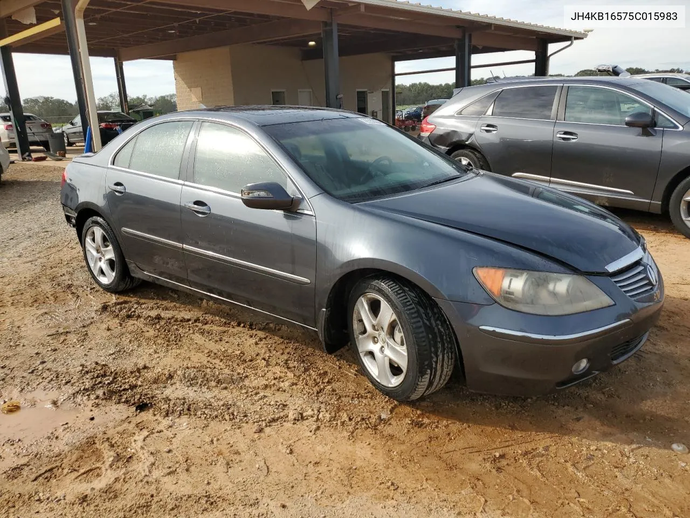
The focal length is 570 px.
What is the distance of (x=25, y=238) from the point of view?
7207 millimetres

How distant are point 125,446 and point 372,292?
1444 millimetres

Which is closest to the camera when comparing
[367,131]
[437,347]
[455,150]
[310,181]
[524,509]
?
[524,509]

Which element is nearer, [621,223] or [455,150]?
[621,223]

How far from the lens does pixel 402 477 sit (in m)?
2.51

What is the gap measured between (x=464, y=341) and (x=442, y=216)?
0.69m

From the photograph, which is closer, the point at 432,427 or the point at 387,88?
the point at 432,427

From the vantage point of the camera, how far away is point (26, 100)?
152 feet

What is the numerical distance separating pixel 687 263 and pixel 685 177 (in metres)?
1.22

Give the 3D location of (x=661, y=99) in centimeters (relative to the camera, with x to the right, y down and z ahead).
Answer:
(347, -175, 623)

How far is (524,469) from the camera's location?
2.53m

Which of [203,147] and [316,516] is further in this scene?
[203,147]

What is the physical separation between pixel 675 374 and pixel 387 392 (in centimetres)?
169

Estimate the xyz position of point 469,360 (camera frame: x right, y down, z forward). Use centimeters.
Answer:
(61, 49, 276)

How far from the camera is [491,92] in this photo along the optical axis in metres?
7.53

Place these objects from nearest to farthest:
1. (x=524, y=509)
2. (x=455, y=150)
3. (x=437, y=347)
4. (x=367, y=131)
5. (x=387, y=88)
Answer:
1. (x=524, y=509)
2. (x=437, y=347)
3. (x=367, y=131)
4. (x=455, y=150)
5. (x=387, y=88)

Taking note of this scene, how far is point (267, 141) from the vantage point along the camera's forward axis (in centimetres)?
357

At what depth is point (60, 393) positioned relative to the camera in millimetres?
3350

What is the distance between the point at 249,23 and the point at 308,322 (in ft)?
51.1

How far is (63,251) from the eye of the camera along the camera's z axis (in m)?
6.49

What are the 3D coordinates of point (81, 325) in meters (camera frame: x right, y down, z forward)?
(-2.01, 0.50, 4.34)

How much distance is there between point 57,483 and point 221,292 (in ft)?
5.18

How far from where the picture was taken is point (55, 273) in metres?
5.62
